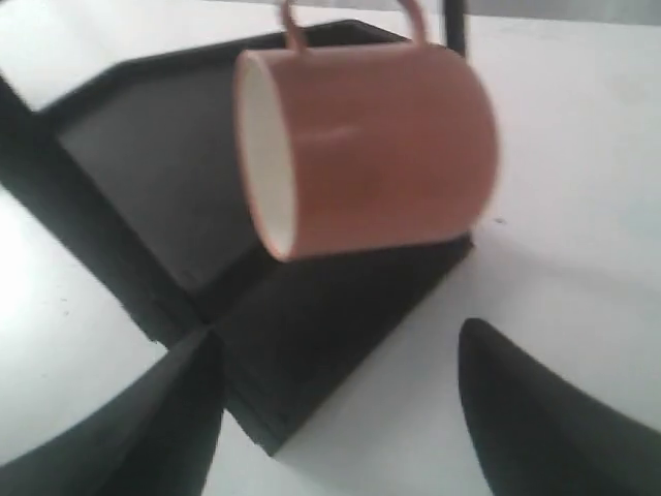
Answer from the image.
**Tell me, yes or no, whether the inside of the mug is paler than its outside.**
Yes, its inside is paler than its outside.

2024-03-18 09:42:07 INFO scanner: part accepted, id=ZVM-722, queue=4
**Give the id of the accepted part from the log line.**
ZVM-722

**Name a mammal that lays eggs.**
The platypus

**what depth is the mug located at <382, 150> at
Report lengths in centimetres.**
19.0cm

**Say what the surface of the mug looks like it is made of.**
It looks like glazed ceramic.

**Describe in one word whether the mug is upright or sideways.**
Sideways

